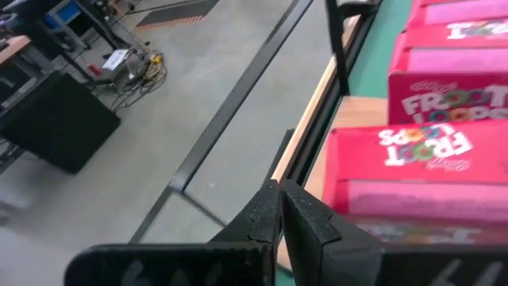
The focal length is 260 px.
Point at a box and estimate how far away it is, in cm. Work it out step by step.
Pixel: (411, 171)
Edges: (415, 125), (415, 219)
Size in the image = 219 − 125 = 94 px
Real size ≈ 3.6 cm
Depth = focal length × real size ÷ size in the image = 260 × 3.6 ÷ 94 = 10.0 cm
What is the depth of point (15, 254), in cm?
172.6
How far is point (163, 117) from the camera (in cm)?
206.5
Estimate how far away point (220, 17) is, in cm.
283.9
